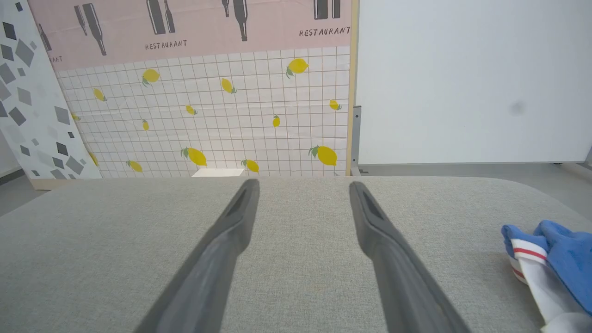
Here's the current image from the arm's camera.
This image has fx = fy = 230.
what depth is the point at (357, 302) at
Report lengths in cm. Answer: 21.3
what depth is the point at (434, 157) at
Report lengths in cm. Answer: 103.4
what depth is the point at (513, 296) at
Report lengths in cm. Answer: 21.2
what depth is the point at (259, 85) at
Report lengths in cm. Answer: 82.3
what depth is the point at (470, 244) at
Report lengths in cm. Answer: 27.2
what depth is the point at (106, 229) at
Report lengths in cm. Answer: 32.9
